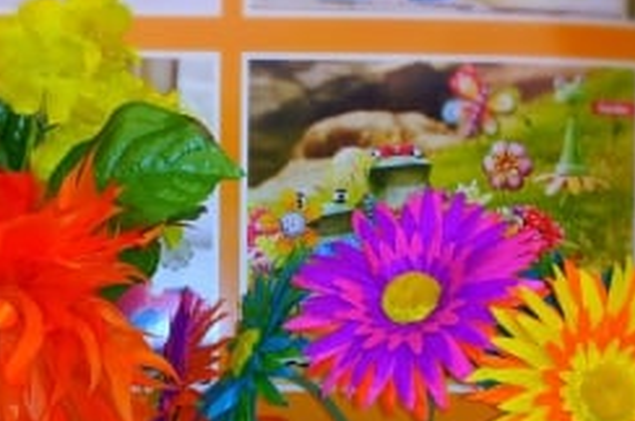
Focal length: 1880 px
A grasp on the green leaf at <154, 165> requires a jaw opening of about 60 mm.
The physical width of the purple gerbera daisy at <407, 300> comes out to 120 mm.
